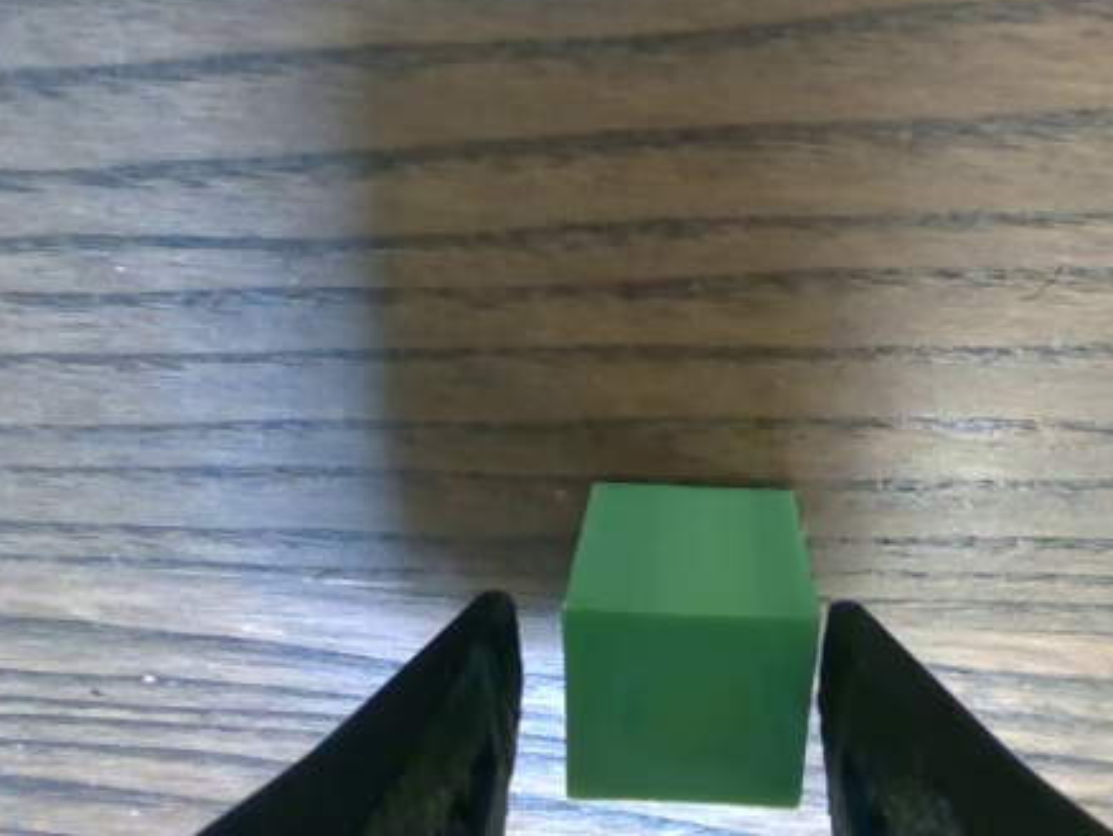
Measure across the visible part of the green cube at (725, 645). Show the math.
Real span ≈ 2.5 cm
Edges: (566, 639), (815, 649)
Apparent span = √((815 − 566)² + (649 − 639)²) = 249 px
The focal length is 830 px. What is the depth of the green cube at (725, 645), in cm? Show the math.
Distance = focal length × real span ÷ apparent span = 830 × 2.5 ÷ 249 = 8.3 cm
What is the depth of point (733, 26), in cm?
9.3
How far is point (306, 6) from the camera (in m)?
0.093
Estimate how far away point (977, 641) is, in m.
0.118
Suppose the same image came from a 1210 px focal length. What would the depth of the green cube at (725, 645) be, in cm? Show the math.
Distance = focal length × real span ÷ apparent span = 1210 × 2.5 ÷ 249 = 12.1 cm
